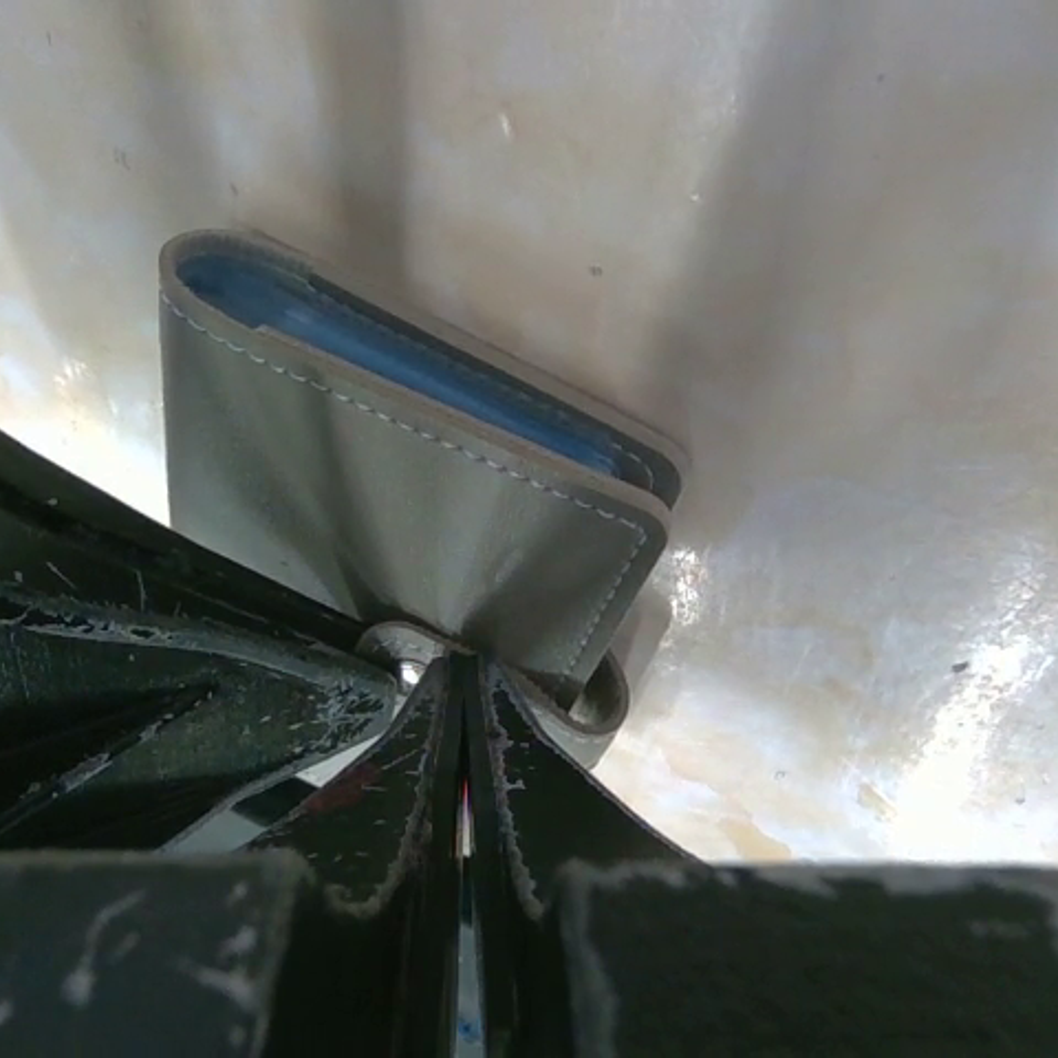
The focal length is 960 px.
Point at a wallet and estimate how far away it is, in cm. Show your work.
Pixel: (400, 472)
Opposite edges: (164, 356), (637, 588)
Size in the image = √((637 − 164)² + (588 − 356)²) = 527 px
Actual size ≈ 7.0 cm
Depth = focal length × actual size / size in the image = 960 × 7.0 / 527 = 12.8 cm
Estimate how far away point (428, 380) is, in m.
0.124
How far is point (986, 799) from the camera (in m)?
0.138
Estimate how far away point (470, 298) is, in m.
0.123
